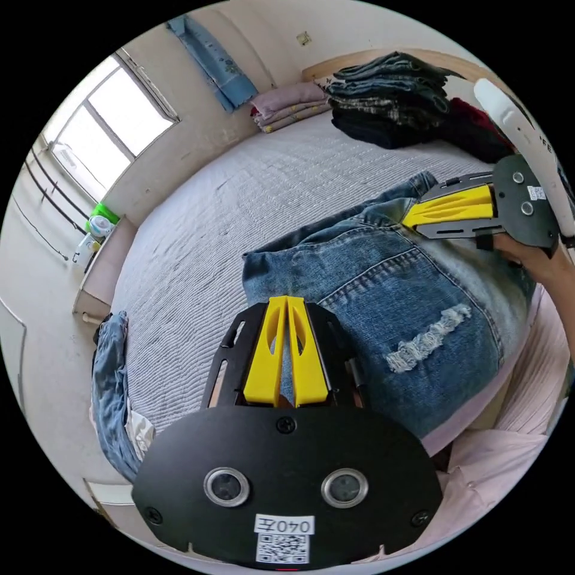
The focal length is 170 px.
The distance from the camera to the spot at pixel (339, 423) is five centimetres.
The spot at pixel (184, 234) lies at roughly fifty-seven centimetres from the camera.
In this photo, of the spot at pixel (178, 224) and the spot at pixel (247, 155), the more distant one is the spot at pixel (247, 155).
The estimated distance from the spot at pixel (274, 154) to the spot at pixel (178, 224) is fifty-eight centimetres.
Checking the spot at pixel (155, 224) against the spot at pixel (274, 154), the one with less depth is the spot at pixel (274, 154).
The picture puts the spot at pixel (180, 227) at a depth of sixty-four centimetres.
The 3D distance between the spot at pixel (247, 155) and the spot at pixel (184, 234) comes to seventy centimetres.
